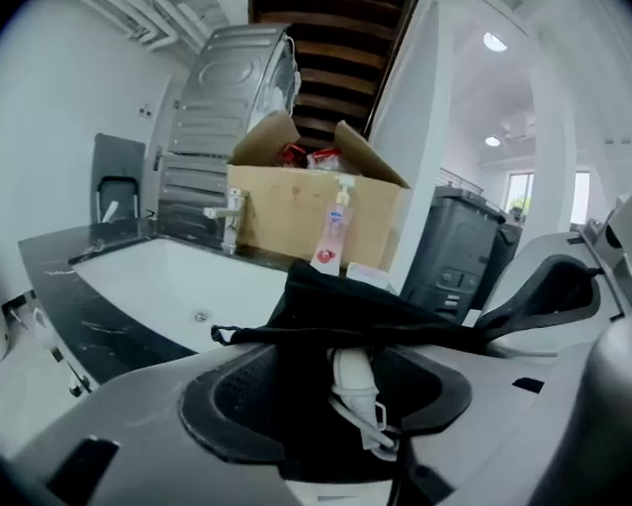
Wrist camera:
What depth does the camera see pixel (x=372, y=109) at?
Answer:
140.9 centimeters
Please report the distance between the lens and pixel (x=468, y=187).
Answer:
408.8 centimeters
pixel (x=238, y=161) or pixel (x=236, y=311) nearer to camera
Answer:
pixel (x=236, y=311)
